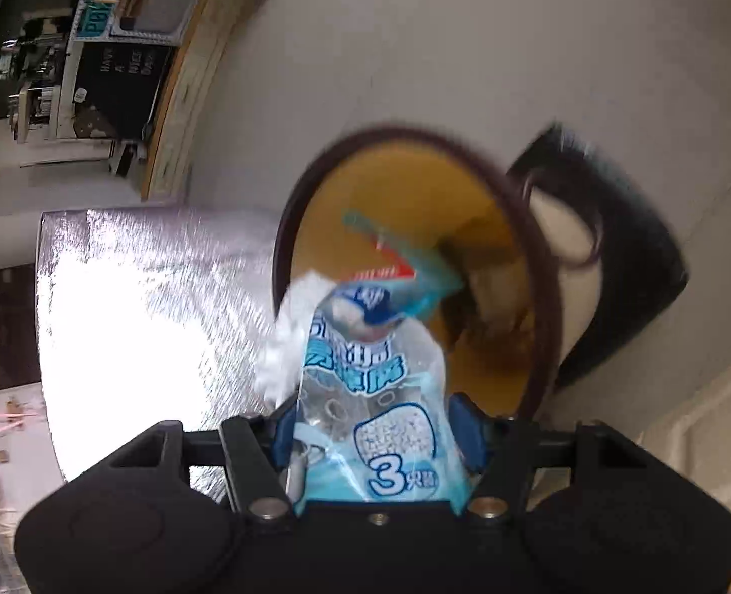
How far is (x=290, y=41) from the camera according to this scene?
113.8 centimetres

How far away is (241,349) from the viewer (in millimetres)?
421

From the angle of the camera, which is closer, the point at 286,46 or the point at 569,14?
the point at 569,14

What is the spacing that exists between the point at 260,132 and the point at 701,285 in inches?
57.14

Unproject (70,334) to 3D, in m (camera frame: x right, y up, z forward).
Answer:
(-0.329, -0.039, 0.319)

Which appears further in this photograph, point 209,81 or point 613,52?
point 209,81

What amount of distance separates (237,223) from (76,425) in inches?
14.97

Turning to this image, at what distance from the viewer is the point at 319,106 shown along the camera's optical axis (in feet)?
3.474

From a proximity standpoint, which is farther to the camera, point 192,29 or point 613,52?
point 192,29

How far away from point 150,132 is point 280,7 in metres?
1.111

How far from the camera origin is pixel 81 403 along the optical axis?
0.932ft

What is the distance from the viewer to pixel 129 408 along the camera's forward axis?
12.28 inches

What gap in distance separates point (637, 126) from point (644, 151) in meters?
0.046

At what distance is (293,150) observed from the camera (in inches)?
46.42

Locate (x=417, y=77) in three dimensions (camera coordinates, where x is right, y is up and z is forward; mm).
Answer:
(121, 532, 788)

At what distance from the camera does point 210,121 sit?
67.13 inches

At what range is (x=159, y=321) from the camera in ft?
1.279
